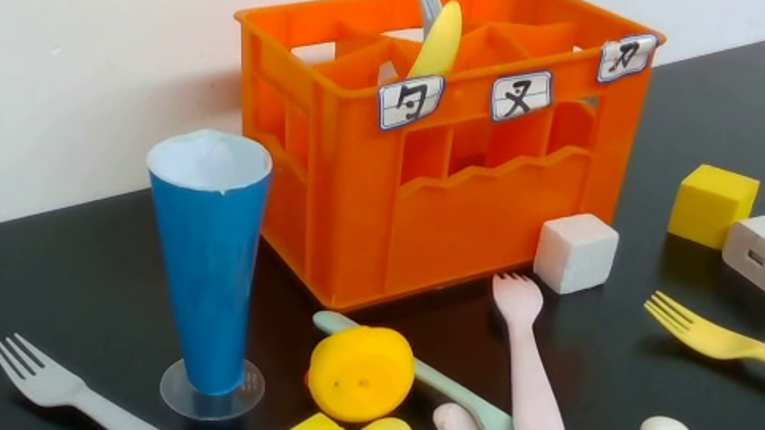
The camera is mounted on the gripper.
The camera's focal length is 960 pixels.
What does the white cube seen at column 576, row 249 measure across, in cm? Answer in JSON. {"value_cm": 4.2}
